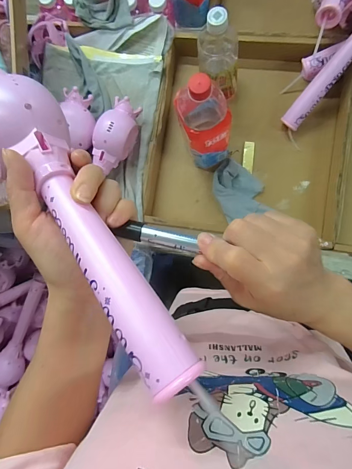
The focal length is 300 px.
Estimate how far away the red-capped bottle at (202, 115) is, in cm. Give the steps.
Edges: (189, 78), (222, 161)
Physical size ≈ 15.1 cm
Size in pixels = √((222 - 189)² + (161 - 78)²) = 89 px
Depth = focal length × physical size / size in pixels = 300 × 15.1 / 89 = 50.9 cm
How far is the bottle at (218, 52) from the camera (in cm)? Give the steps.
Edges: (224, 7), (224, 96)
Physical size ≈ 15.5 cm
Size in pixels = 96 - 7 = 89 px
Depth = focal length × physical size / size in pixels = 300 × 15.5 / 89 = 52.2 cm
